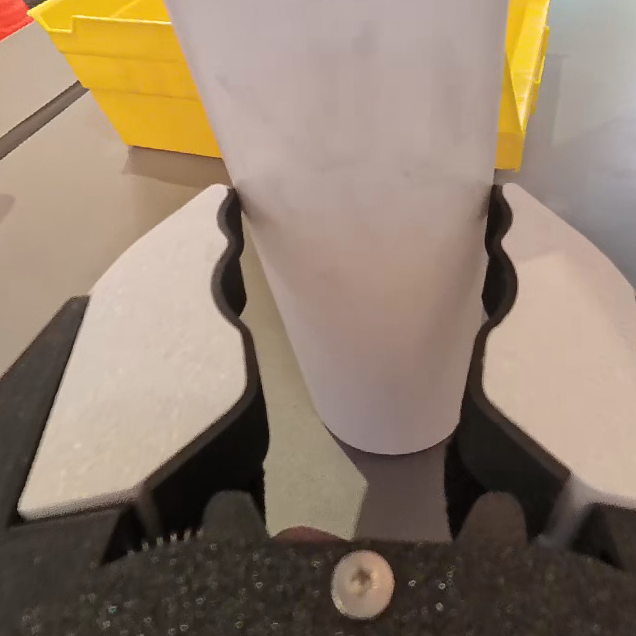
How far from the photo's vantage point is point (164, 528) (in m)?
0.072

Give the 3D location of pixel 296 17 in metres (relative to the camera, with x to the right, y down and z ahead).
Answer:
(-0.003, -0.047, 0.073)

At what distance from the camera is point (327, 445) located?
0.222m

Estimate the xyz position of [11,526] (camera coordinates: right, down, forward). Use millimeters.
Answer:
(-34, 22, 66)

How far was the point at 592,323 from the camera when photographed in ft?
0.266

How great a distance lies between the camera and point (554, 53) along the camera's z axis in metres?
0.371

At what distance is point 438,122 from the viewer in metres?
0.091

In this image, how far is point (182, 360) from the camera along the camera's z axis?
8.3 centimetres

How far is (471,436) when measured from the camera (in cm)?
7.7

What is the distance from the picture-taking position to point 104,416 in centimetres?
7.6

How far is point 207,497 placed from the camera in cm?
7.5

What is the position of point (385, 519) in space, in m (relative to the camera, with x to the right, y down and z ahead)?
(0.027, 0.071, 0.202)
